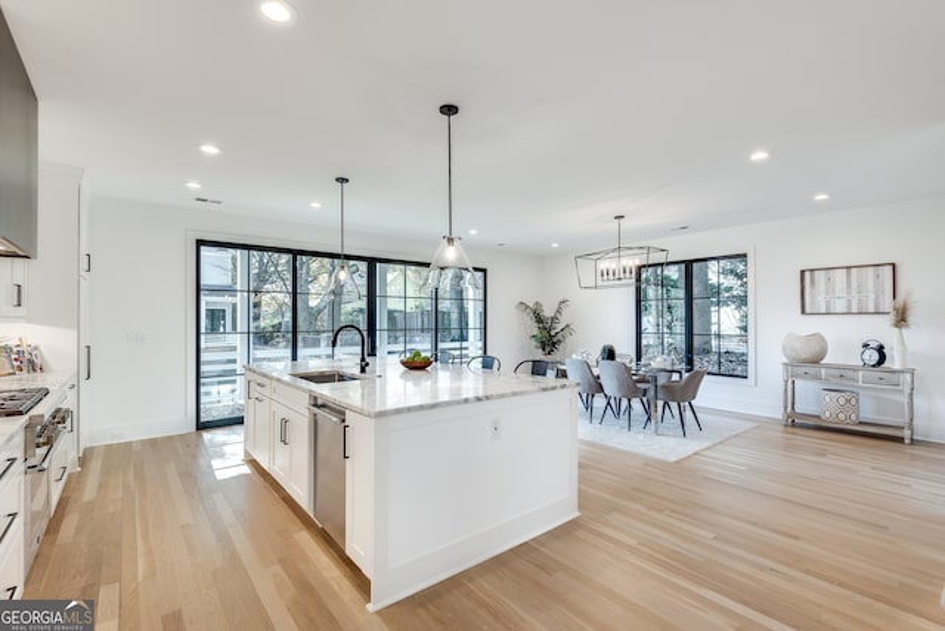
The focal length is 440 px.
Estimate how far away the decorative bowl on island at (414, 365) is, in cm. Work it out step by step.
Endpoints: (401, 364), (432, 363)
Actual span ~ 26.1 cm
Span in pixels = sqrt((432 - 401)**2 + (364 - 363)**2) = 31 px
Depth = focal length * actual span / span in pixels = 440 * 26.1 / 31 = 370.5 cm
